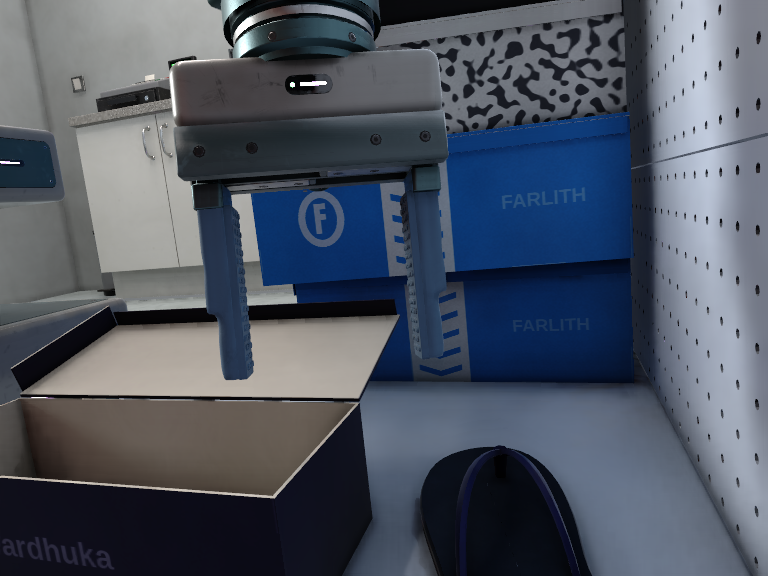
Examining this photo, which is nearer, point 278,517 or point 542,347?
point 278,517

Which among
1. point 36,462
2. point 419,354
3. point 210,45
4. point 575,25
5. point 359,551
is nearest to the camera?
point 419,354

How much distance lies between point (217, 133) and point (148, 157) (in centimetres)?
240.3

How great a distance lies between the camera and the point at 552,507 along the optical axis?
0.25m

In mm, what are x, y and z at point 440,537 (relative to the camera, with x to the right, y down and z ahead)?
(28, 125, 269)

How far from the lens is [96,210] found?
99.21 inches

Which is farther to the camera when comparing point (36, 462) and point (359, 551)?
point (36, 462)

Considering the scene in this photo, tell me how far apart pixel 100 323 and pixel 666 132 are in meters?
0.47

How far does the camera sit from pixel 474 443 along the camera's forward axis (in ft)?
1.31

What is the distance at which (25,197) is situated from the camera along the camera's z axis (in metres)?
0.65

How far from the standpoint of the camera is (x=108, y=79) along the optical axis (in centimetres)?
301.7

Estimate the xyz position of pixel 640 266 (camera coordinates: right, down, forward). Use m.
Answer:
(0.249, -0.021, 0.521)

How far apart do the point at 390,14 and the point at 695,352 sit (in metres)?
0.36

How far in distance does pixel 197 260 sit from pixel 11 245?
52.00 inches

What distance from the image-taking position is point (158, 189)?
240.1cm

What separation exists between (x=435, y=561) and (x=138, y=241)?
2533mm

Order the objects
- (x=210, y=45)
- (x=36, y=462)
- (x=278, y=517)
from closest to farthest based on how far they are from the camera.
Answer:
(x=278, y=517)
(x=36, y=462)
(x=210, y=45)

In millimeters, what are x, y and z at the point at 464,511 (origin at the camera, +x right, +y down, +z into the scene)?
(38, 105, 251)

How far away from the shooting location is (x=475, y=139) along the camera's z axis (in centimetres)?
45.2

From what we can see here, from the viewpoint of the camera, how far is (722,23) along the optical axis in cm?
24.9

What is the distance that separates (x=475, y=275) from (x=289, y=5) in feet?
1.12

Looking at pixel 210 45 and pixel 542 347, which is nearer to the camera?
pixel 542 347

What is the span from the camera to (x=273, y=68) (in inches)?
8.53
